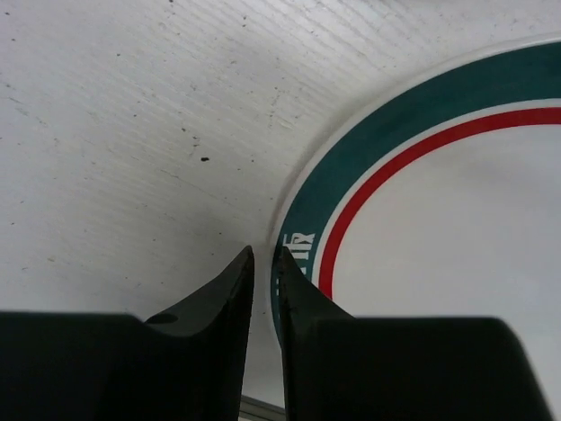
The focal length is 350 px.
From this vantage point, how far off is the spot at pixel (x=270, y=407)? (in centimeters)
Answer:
18.9 centimeters.
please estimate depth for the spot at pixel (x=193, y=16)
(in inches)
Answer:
4.8 inches.
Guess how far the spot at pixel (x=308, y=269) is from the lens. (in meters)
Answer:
0.160 meters.
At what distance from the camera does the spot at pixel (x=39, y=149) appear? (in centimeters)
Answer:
13.2 centimeters.
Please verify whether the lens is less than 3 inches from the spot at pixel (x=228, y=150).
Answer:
Nope.
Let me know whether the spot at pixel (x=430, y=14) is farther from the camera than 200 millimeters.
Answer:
Nope.
